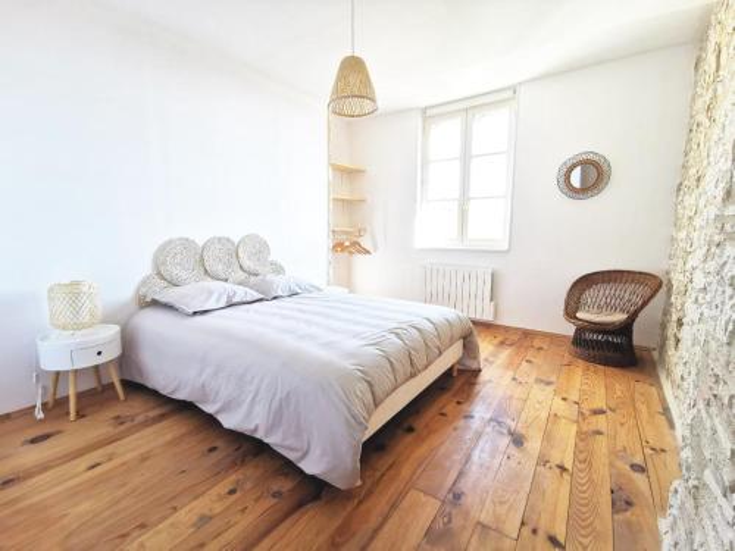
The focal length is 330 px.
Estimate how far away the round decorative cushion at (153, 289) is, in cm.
252.8
